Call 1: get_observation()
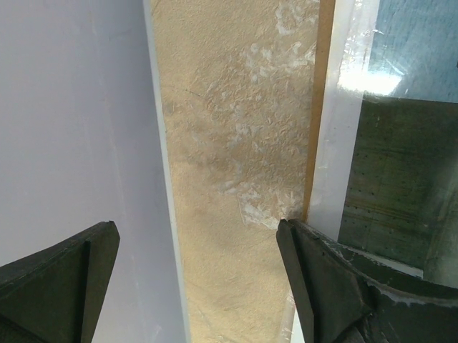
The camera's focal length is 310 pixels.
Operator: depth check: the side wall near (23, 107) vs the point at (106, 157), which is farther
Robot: point at (106, 157)
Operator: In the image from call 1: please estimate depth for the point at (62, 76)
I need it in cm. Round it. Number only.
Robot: 16
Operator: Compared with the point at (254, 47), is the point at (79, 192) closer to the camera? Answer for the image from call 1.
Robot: no
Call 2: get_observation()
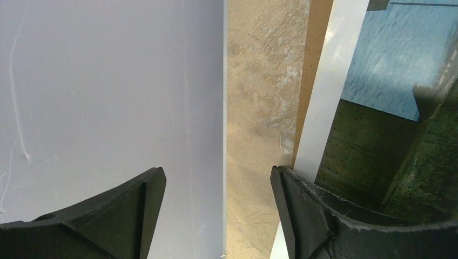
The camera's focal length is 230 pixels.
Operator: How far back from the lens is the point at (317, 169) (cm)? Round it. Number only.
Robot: 13
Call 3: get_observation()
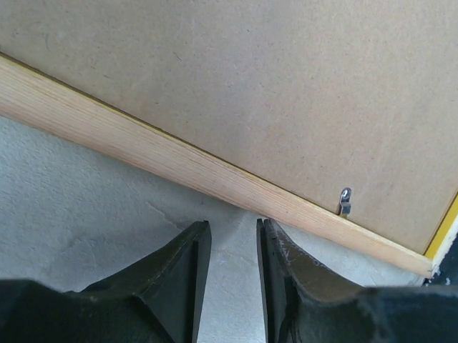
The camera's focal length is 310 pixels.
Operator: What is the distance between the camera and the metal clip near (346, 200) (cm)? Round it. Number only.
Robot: 18
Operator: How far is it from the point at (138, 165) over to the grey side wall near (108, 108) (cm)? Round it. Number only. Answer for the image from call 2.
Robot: 5
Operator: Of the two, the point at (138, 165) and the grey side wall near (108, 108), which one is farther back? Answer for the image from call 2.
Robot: point at (138, 165)
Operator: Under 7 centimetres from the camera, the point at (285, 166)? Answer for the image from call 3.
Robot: no
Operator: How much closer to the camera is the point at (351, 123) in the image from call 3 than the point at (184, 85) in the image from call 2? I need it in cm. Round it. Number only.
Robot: 3
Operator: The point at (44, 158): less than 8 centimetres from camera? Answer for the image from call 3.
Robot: no
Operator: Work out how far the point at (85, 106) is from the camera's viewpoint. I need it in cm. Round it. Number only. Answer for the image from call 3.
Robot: 11
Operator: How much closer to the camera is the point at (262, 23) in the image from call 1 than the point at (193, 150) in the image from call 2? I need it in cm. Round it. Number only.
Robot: 10
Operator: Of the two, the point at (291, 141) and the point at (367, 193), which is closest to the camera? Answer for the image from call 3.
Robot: point at (291, 141)
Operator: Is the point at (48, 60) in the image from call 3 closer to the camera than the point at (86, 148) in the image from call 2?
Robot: yes
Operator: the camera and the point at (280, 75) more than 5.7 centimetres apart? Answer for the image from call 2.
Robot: yes
